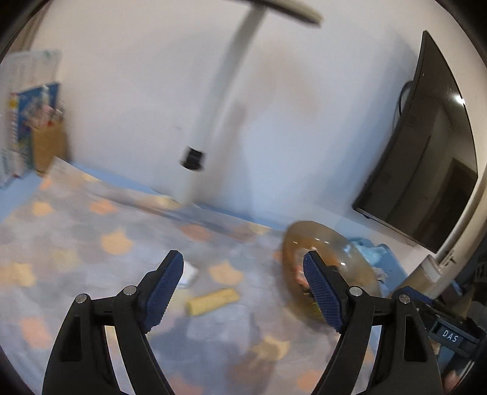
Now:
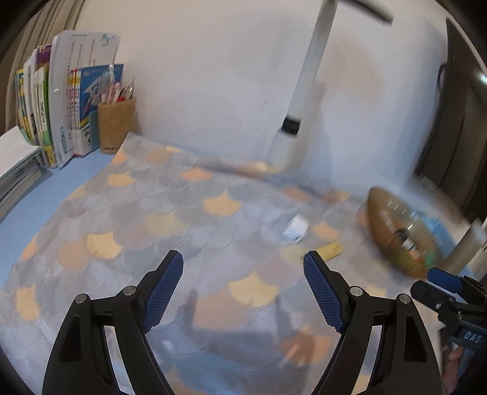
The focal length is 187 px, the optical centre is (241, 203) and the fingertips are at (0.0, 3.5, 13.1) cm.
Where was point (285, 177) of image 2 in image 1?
[188, 213]
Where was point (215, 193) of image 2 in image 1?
[112, 230]
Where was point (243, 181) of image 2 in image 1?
[142, 218]
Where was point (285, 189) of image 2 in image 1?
[185, 226]
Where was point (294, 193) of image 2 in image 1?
[196, 231]
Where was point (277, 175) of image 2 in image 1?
[179, 211]
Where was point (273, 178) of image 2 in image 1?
[174, 215]
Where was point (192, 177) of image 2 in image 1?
[98, 211]
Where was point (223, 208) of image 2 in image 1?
[116, 247]
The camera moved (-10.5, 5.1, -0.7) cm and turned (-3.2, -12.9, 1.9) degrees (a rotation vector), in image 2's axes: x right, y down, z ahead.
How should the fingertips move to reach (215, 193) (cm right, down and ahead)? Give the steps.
Match in image 1: (112, 230)
Lens distortion: too large to triangulate
Estimated depth ≈ 30.7 cm
Right of the camera = (x − centre x) × depth / focal length = (215 − 241) × 30.7 / 187 = -4.3 cm
Down from the camera = (y − centre y) × depth / focal length = (193 − 203) × 30.7 / 187 = -1.6 cm
From the fingertips = (right, down, depth) − fingertips = (-4.3, -1.6, 30.7) − (0.0, 3.5, 13.1) = (-4.3, -5.1, 17.6) cm
Between the fingers? no
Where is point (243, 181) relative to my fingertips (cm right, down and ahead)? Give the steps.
Match in image 1: (142, 218)
Lens distortion: too large to triangulate
Estimated depth ≈ 33.6 cm
Right of the camera ≈ 0.5 cm
Down from the camera ≈ -3.9 cm
From the fingertips = (right, down, depth) − fingertips = (0.5, -3.9, 33.6) − (0.0, 3.5, 13.1) = (0.5, -7.4, 20.5) cm
Between the fingers? no
